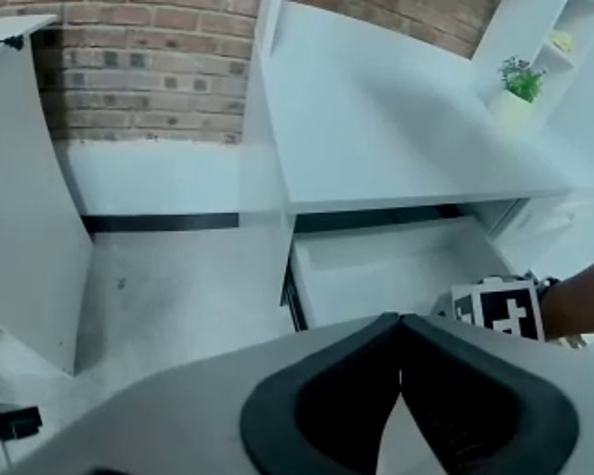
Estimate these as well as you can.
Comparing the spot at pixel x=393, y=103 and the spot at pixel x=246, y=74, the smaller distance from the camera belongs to the spot at pixel x=393, y=103.
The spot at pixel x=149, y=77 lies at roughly 700 mm from the camera.
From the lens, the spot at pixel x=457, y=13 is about 607 mm away.
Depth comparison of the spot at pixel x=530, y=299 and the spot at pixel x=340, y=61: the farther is the spot at pixel x=340, y=61.
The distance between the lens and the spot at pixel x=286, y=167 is 263 mm.
